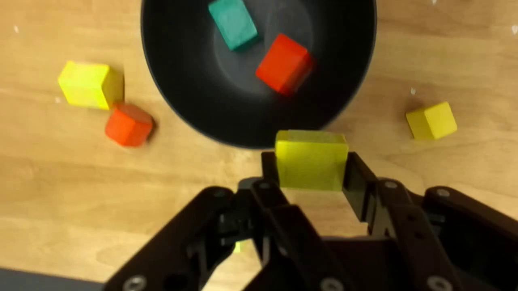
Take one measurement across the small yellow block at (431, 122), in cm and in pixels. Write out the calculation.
Actual size ≈ 3.0 cm
Endpoints: (427, 107), (436, 139)
Size in the image = √((436 - 427)² + (139 - 107)²) = 33 px
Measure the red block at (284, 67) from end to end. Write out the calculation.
Actual size ≈ 4.1 cm
Endpoints: (271, 88), (300, 44)
Size in the image = √((300 - 271)² + (88 - 44)²) = 53 px
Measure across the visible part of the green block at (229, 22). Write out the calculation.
Actual size ≈ 2.7 cm
Endpoints: (218, 28), (249, 12)
Size in the image = √((249 - 218)² + (28 - 12)²) = 35 px
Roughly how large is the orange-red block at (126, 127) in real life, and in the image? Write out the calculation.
Actual size ≈ 4.1 cm
Endpoints: (117, 143), (139, 108)
Size in the image = √((139 - 117)² + (143 - 108)²) = 41 px
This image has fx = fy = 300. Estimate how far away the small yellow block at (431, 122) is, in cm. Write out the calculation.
Depth = focal length · actual size / size in the image = 300 · 3.0 / 33 = 27.3 cm
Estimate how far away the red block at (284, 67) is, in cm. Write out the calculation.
Depth = focal length · actual size / size in the image = 300 · 4.1 / 53 = 23.2 cm
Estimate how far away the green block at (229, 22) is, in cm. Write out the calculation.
Depth = focal length · actual size / size in the image = 300 · 2.7 / 35 = 23.1 cm
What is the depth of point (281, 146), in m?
0.16
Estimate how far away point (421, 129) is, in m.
0.27
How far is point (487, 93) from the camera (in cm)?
26.7
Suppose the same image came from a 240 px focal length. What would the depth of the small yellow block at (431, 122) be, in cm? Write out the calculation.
Depth = focal length · actual size / size in the image = 240 · 3.0 / 33 = 21.8 cm
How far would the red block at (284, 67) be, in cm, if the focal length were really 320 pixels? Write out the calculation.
Depth = focal length · actual size / size in the image = 320 · 4.1 / 53 = 24.8 cm
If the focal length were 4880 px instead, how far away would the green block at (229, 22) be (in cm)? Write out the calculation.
Depth = focal length · actual size / size in the image = 4880 · 2.7 / 35 = 376.5 cm
